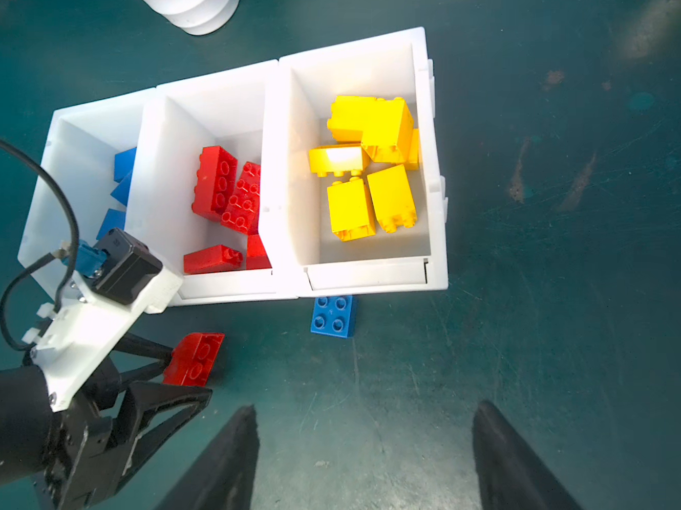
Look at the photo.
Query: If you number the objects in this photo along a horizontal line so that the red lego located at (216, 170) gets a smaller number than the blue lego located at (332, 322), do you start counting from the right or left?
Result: left
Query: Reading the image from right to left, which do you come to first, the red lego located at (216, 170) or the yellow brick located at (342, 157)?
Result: the yellow brick
